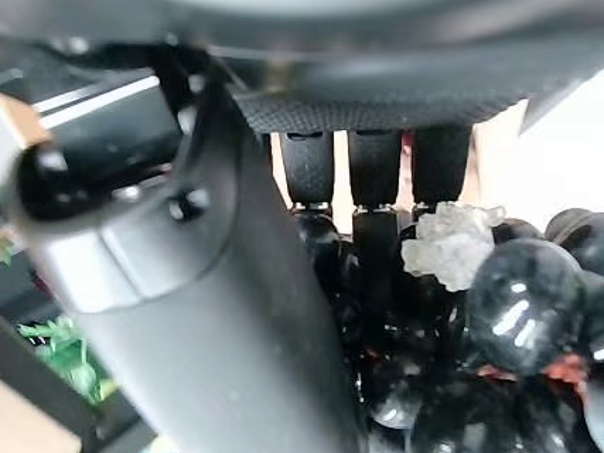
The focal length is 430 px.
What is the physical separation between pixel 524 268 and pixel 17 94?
0.272 feet

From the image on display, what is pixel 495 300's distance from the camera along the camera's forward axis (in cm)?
7.9

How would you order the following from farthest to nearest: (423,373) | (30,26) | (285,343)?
(423,373) > (285,343) > (30,26)

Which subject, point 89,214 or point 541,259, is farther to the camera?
point 541,259

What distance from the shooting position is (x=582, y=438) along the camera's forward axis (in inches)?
2.91

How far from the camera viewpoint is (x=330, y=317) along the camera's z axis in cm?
8.4

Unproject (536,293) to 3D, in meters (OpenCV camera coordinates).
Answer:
(0.042, 0.012, 0.075)

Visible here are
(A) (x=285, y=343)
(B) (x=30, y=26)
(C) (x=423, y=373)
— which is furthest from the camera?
(C) (x=423, y=373)

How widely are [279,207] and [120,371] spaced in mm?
35

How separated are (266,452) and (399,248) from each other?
0.198 ft

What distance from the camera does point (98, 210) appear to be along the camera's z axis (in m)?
0.05

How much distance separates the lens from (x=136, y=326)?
0.188 feet

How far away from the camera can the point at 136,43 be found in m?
0.05

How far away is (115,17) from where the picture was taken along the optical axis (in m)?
0.05

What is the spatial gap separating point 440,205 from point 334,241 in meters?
0.03

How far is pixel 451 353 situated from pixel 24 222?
0.266 feet

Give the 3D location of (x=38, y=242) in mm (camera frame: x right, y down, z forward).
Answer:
(-31, 2, 51)

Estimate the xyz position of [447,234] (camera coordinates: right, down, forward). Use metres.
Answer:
(0.035, 0.002, 0.103)

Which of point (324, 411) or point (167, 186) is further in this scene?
point (324, 411)

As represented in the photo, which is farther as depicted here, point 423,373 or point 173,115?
point 423,373

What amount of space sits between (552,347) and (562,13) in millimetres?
56

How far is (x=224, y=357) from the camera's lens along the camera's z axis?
0.06 meters

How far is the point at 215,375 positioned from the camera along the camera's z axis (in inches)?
2.53
